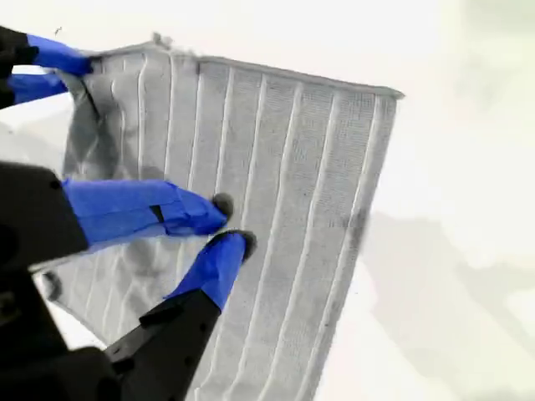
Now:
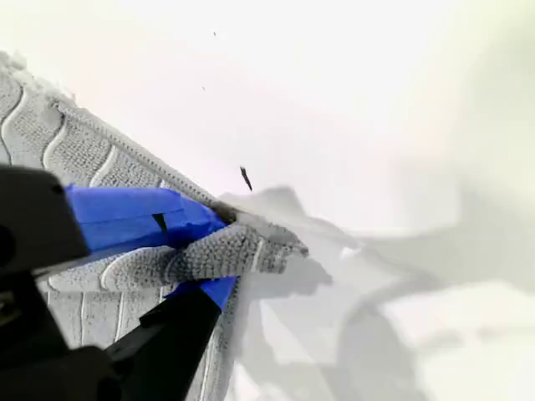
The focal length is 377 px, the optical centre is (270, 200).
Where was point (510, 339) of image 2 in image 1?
out of view
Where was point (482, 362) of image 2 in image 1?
out of view
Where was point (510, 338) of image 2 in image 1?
out of view
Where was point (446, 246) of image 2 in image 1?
out of view
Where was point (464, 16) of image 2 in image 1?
out of view
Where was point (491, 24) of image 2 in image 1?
out of view
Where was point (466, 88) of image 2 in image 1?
out of view
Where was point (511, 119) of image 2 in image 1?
out of view
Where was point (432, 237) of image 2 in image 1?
out of view
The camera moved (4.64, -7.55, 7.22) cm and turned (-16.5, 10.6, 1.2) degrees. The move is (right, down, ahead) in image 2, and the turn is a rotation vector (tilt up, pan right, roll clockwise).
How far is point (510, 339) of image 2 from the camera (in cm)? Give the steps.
In image 1: out of view, so can't triangulate
Depth ≈ 12.6 cm
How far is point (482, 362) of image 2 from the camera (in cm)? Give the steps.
In image 1: out of view, so can't triangulate
Depth ≈ 13.1 cm
